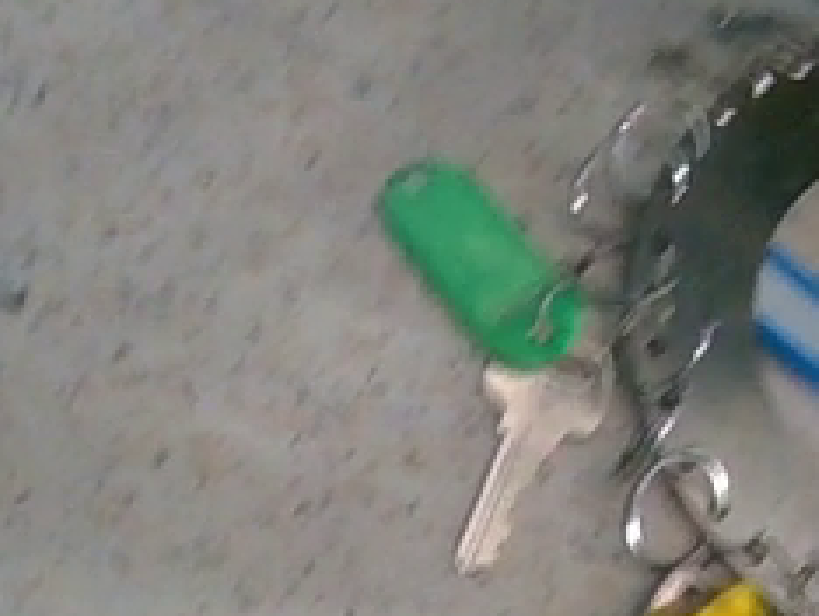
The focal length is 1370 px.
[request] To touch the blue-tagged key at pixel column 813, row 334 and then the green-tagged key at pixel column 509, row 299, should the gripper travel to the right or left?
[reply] left
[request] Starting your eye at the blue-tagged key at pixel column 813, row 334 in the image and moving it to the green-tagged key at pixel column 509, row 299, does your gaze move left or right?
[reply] left
